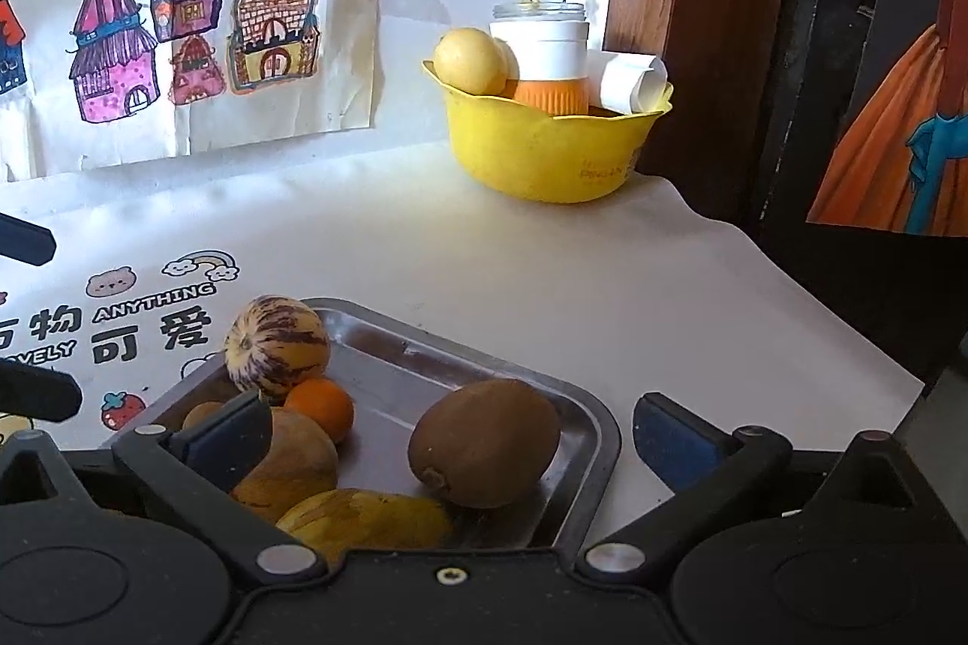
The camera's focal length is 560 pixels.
[request] If this photo were rotated a quarter turn clockwise, would the brown kiwi-like fruit seen at <481, 448> end up below or above the striped melon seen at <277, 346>?
[reply] Below.
[request] Which way does the striped melon travel if it's shoved inward, toward the photo's middle, right or left?
[reply] Right.
[request] If a horizontal line sweeps up the photo from its bottom edge, which would it touch first, the brown kiwi-like fruit seen at <481, 448> or the striped melon?
[reply] The brown kiwi-like fruit.
[request] If you swept your eyes down from the top edge of the picture, which of the brown kiwi-like fruit seen at <481, 448> or the striped melon would you come to first?
[reply] The striped melon.
